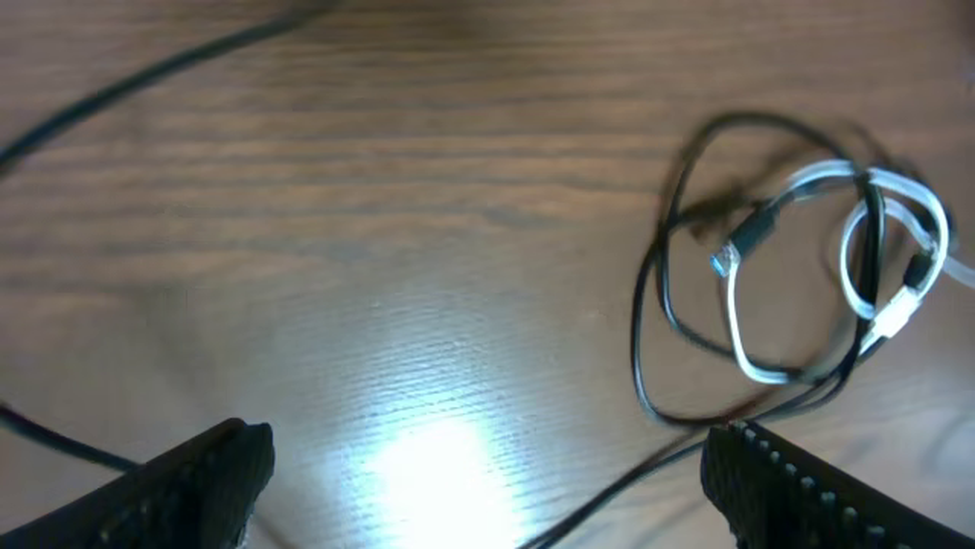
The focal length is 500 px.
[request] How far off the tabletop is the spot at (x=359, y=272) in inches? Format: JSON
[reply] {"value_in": 0.0}
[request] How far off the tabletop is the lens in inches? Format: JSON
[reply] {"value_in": 9.6}
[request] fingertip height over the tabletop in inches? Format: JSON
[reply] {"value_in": 6.2}
